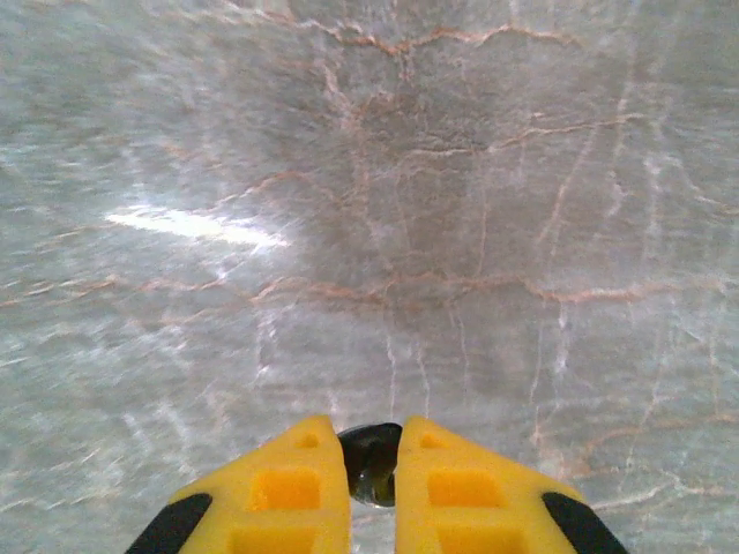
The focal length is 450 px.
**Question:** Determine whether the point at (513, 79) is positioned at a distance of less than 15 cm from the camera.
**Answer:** Yes

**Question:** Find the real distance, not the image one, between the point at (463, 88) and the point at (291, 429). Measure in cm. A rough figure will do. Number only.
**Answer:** 7

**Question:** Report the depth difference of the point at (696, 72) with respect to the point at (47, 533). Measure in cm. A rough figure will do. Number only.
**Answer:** -9

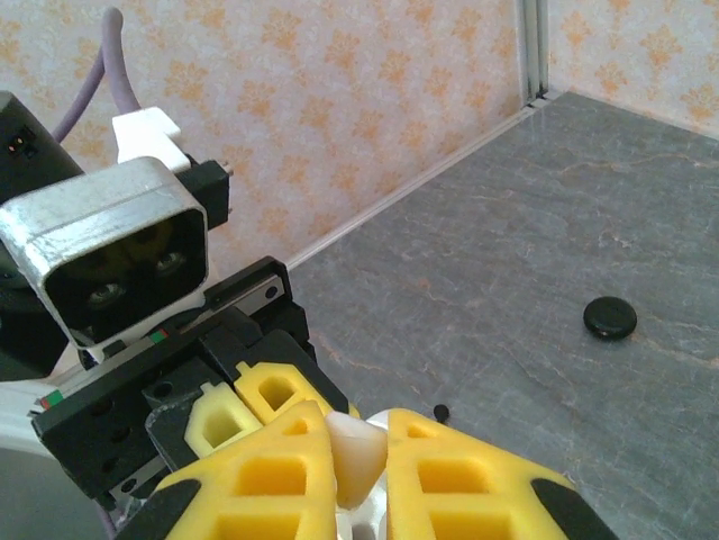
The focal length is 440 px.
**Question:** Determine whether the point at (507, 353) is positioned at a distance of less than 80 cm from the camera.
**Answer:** Yes

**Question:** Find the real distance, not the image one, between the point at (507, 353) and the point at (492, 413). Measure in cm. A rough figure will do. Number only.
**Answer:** 7

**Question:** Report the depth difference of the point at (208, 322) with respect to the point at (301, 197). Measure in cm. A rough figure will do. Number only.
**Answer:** -58

